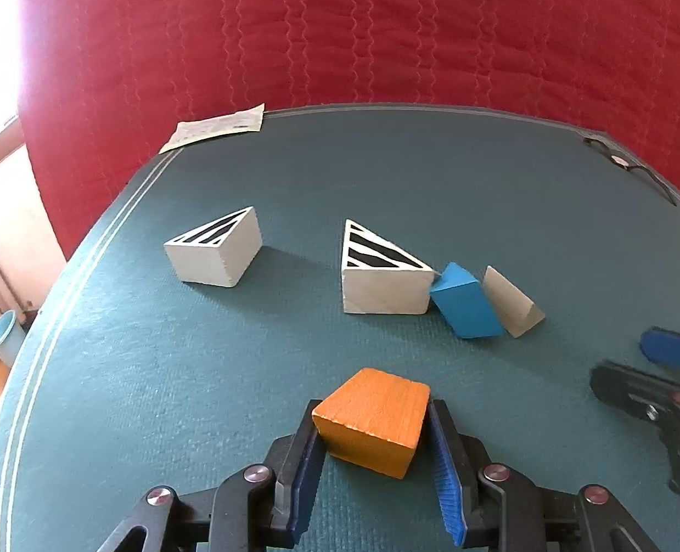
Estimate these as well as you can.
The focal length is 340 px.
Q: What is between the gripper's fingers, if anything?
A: An orange block
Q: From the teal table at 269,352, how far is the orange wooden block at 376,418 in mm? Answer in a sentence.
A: Measured in 3D, the distance from the teal table at 269,352 to the orange wooden block at 376,418 is 81 mm.
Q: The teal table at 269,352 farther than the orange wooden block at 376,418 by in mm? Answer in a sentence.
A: Seen from the camera, the teal table at 269,352 lies further off than the orange wooden block at 376,418 by about 68 mm.
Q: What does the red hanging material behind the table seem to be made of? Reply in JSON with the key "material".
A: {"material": "fabric"}
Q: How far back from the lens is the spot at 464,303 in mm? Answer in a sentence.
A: In camera coordinates, the spot at 464,303 has a depth of 138 mm.
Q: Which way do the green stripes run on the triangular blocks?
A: The stripes are black and white, not green.
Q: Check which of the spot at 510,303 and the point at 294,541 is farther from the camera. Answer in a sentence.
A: Between the spot at 510,303 and the point at 294,541, the more distant from the lens is the spot at 510,303.
